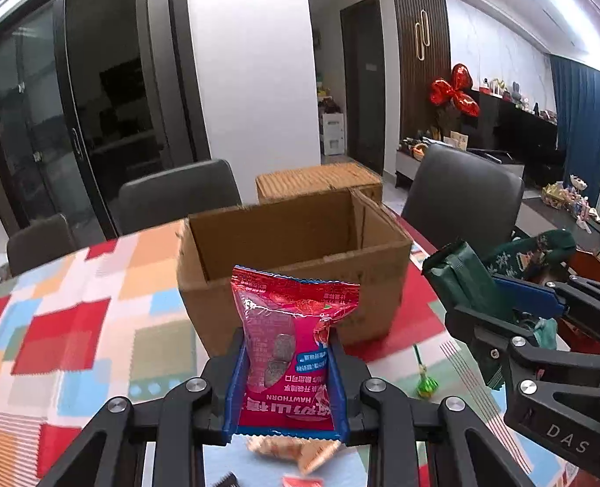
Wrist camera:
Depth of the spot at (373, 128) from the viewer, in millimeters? about 2903 millimeters
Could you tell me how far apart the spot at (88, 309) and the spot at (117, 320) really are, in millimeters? about 102 millimeters
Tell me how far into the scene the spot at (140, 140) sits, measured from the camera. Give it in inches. about 53.0 inches
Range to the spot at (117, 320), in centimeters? about 37.2 centimeters
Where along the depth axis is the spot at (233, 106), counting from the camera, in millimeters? about 1203 millimeters
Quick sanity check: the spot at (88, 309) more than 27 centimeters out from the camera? yes
